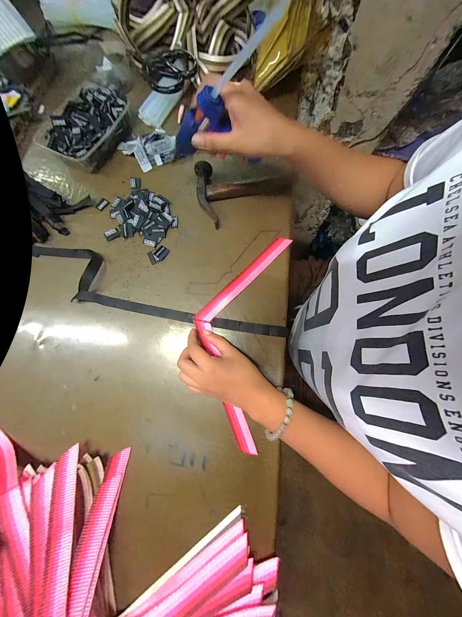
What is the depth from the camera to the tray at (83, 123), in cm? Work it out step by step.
Edge pixels: (114, 89), (67, 161)
Real size across the view ≈ 16.7 cm
Size in the image = √((114 - 67)² + (161 - 89)²) = 86 px
Focal length ≈ 200 px
Depth = focal length × real size / size in the image = 200 × 16.7 / 86 = 38.8 cm
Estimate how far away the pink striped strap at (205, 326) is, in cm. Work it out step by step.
Edge pixels: (279, 237), (244, 453)
Real size across the view ≈ 34.8 cm
Size in the image = √((279 - 244)² + (453 - 237)²) = 219 px
Depth = focal length × real size / size in the image = 200 × 34.8 / 219 = 31.8 cm
